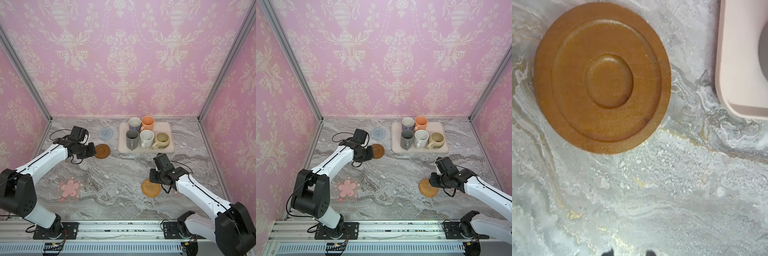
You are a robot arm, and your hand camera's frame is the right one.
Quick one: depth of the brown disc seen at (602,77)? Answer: 19.0 centimetres
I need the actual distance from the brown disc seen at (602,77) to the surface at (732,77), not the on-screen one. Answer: 13.5 centimetres
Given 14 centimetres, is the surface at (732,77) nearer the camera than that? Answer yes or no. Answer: no
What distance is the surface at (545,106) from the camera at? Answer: 17.0 centimetres
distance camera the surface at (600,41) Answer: 18.5 centimetres
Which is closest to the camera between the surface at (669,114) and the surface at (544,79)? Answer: the surface at (544,79)
